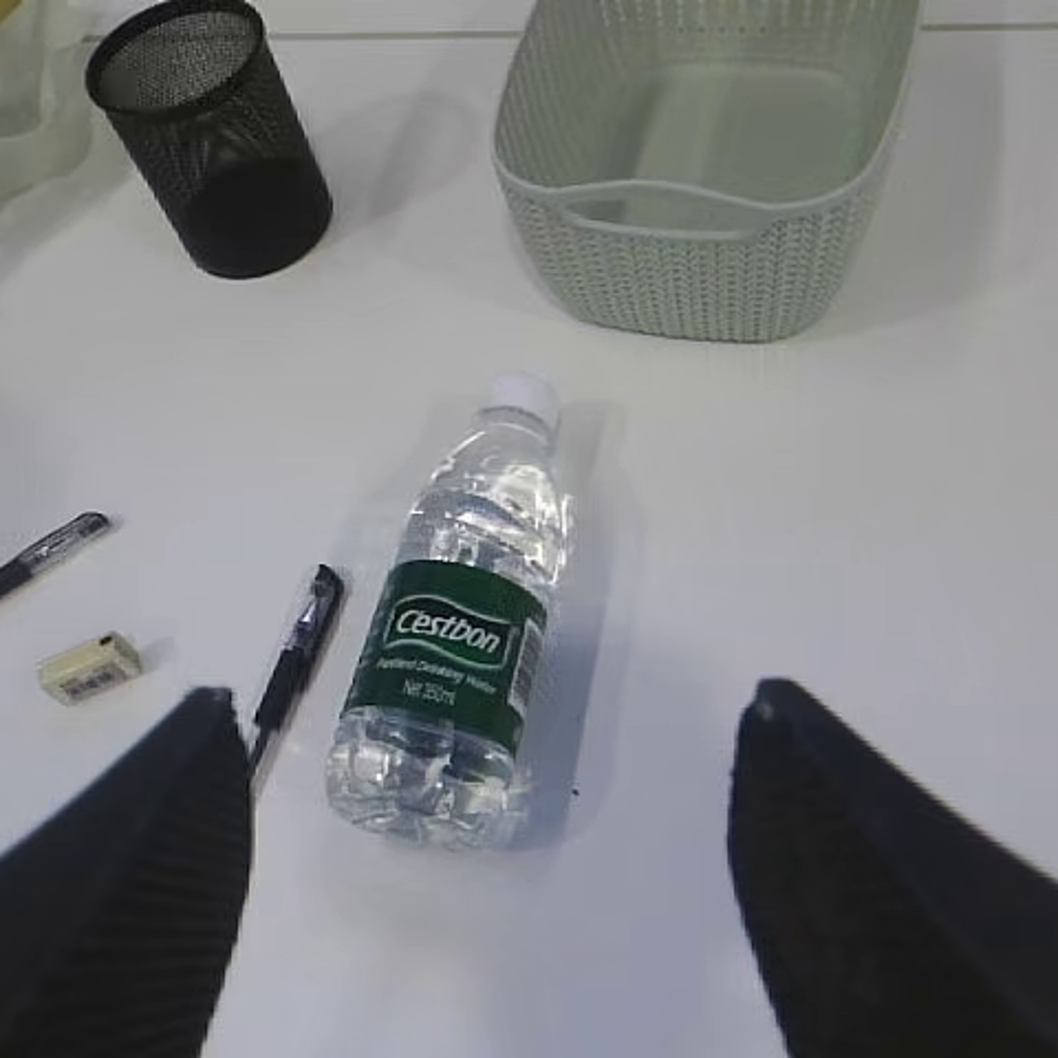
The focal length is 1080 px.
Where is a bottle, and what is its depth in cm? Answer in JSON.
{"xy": [441, 684], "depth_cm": 34.2}
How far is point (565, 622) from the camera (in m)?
0.41
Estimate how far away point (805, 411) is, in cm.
43.8
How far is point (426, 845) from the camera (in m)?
0.37
